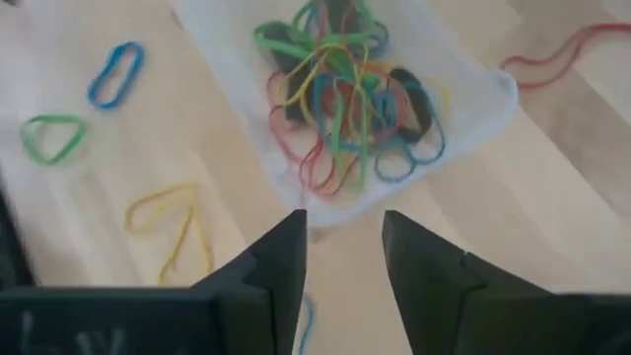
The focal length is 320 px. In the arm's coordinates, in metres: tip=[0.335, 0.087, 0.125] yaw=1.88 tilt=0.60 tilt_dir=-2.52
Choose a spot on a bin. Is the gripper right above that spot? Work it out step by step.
Bin: pixel (473, 108)
Where the gripper would land: (368, 239)
Gap right in the image ~ 0.084 m
Gap up in the image ~ 0.098 m
Image right, in the arm's axes = (cos(yaw), sin(yaw)) = (cos(1.88), sin(1.88)) = (-0.304, 0.953)
Image up, in the arm's axes = (-sin(yaw), cos(yaw)) = (-0.953, -0.304)
Move = gap right * image right + gap up * image up = 0.084 * (-0.304, 0.953) + 0.098 * (-0.953, -0.304) = (-0.119, 0.050) m
Goal = tip + move = (0.335, 0.087) + (-0.119, 0.050) = (0.216, 0.137) m
Distance to move = sqrt((-0.119)**2 + 0.050**2) = 0.129 m
Lined up (within 0.02 m)? 0.129 >= 0.02, so no
